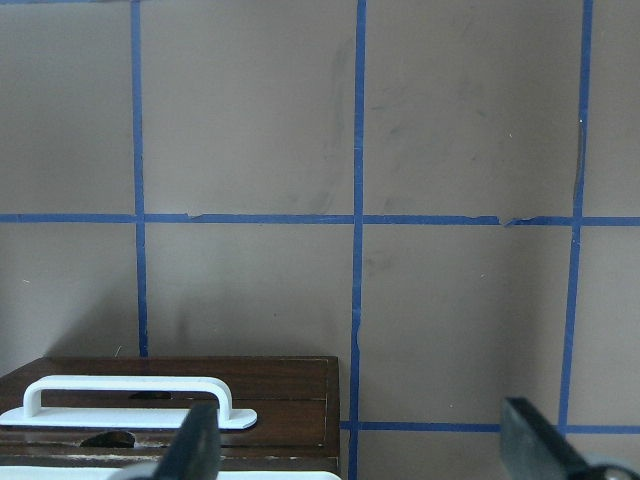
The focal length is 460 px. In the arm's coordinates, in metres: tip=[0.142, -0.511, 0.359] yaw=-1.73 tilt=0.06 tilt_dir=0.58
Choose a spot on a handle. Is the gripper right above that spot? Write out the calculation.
Handle: at (32, 414)
Where the gripper would land: (347, 276)
Offset right in the image ≈ -0.260 m
Offset up in the image ≈ -0.089 m
Image right, in the arm's axes = (cos(yaw), sin(yaw)) = (cos(-1.73), sin(-1.73)) = (-0.159, -0.987)
Image up, in the arm's axes = (-sin(yaw), cos(yaw)) = (0.987, -0.159)
Move = offset right × image right + offset up × image up = -0.260 × (-0.159, -0.987) + (-0.089) × (0.987, -0.159) = (-0.047, 0.271) m
New position = tip + move = (0.142, -0.511) + (-0.047, 0.271) = (0.095, -0.240) m
Distance to move = √((-0.047)² + 0.271²) = 0.275 m
Lined up (within 0.02 m)? 0.275 ≥ 0.02, so no
